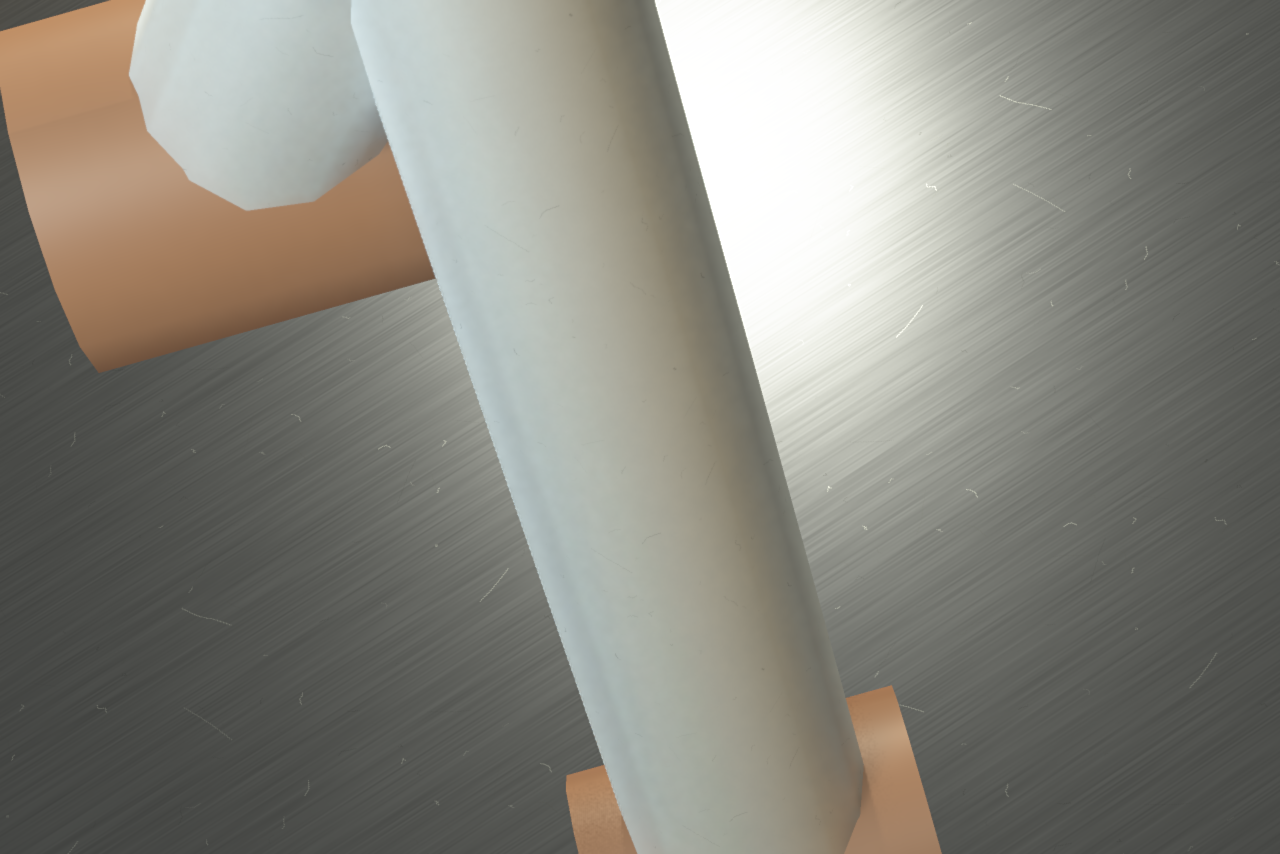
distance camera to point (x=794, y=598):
4.0 ft.
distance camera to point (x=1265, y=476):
5.3 ft.
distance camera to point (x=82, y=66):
3.7 ft.
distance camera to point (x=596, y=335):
3.6 ft.
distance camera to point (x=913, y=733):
5.2 ft.
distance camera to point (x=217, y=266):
3.7 ft.
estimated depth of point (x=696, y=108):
5.7 ft.
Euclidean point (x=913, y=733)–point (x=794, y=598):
1.2 ft.
